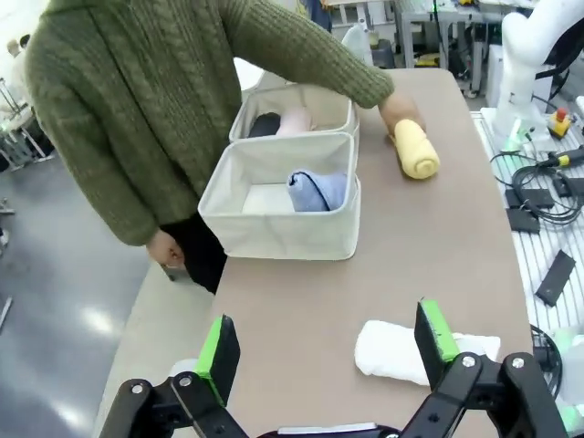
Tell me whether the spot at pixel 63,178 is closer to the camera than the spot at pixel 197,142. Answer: no
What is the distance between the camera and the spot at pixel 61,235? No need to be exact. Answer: 8 feet
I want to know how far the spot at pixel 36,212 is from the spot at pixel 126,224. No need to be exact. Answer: 11 feet
